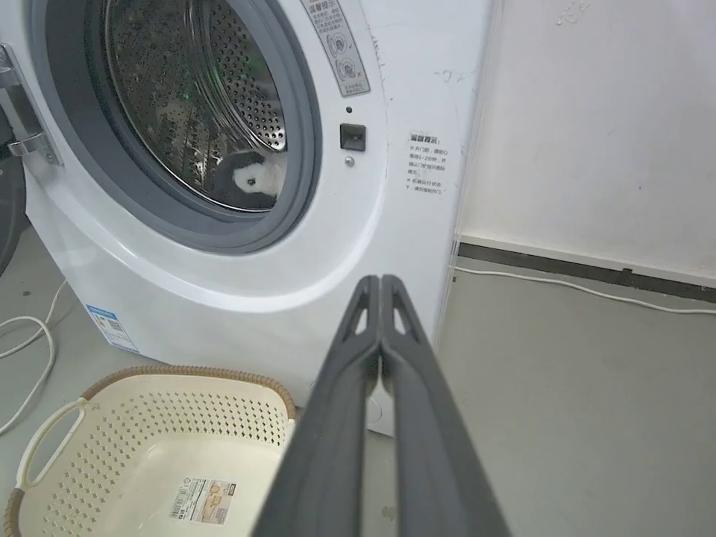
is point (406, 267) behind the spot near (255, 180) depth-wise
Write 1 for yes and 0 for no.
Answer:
0
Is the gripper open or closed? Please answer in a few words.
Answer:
The gripper appears closed.
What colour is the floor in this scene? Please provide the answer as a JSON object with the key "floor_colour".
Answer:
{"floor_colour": "grey"}
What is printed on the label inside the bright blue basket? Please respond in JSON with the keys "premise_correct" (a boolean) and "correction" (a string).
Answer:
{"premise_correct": false, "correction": "The basket is cream-coloured with a brown rim, not bright blue."}
